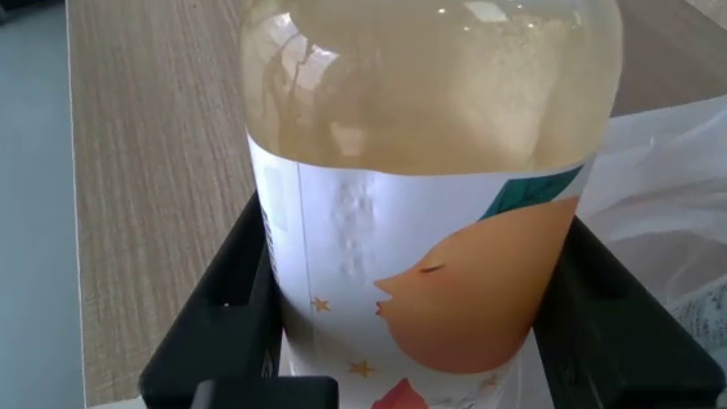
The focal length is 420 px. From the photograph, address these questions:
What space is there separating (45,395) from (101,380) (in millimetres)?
704

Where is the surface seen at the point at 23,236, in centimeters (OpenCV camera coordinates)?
(-69.5, 6.5, 84.3)

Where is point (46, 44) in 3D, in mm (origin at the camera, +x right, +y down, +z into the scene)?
(-875, -443, 1129)

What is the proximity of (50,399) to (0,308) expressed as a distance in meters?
0.210

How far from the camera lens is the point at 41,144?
3.144ft

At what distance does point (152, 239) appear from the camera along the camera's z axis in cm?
23.0

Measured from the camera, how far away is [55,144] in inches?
37.77

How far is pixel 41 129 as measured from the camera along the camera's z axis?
0.982 meters

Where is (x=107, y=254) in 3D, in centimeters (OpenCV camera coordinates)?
(-14.0, 2.7, 22.7)

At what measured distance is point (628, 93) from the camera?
0.789 ft

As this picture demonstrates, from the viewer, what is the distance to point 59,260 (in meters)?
0.820

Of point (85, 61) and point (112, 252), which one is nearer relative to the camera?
point (112, 252)

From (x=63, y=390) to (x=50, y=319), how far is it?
0.434ft

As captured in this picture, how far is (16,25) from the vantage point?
116.8 centimetres

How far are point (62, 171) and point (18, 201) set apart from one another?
0.102 m

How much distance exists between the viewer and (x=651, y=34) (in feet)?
0.885

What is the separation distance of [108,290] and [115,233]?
1.31 inches

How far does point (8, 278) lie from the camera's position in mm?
797

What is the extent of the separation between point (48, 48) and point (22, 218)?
546 millimetres
